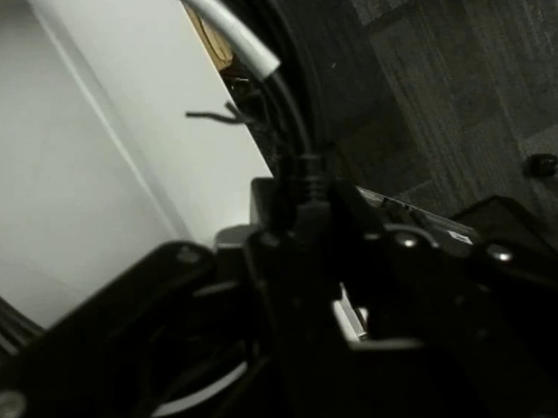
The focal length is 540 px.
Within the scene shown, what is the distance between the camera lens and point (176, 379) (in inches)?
4.51

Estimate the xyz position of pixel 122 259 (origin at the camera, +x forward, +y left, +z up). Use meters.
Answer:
(0.201, 0.059, -0.019)

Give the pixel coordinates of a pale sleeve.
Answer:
(217, 21)

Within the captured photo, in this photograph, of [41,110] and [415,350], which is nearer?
[415,350]

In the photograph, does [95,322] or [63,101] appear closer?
[95,322]

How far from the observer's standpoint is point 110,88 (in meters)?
0.192

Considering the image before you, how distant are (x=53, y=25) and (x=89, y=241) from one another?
0.254 ft

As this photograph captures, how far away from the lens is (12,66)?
0.175 meters

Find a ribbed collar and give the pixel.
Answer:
[312,173]

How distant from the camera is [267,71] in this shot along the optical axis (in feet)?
0.483

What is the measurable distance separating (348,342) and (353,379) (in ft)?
0.038

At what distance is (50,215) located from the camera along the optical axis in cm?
19.1

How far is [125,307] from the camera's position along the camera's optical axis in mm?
99

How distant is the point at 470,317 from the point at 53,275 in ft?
0.509

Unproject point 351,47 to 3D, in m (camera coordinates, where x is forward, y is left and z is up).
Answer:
(1.852, -0.239, 0.546)

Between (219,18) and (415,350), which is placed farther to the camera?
(219,18)

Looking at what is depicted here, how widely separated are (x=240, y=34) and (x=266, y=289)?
0.250ft

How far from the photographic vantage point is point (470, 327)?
94 mm

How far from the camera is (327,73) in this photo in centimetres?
188.0
